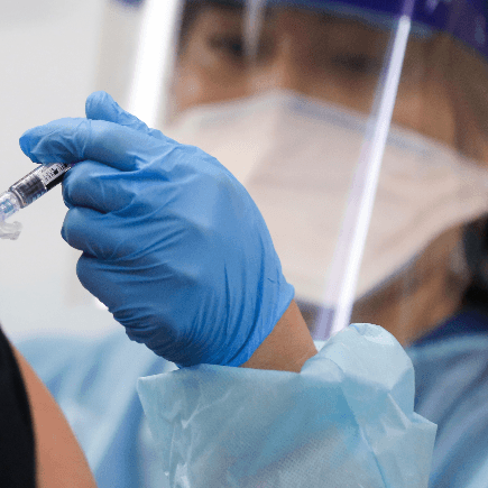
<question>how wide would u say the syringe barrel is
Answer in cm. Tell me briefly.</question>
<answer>The estimated width of the syringe barrel is 0.9 cm.</answer>
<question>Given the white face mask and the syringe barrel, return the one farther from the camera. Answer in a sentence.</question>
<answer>Of the white face mask and the syringe barrel, the one with the larger depth is the white face mask.</answer>
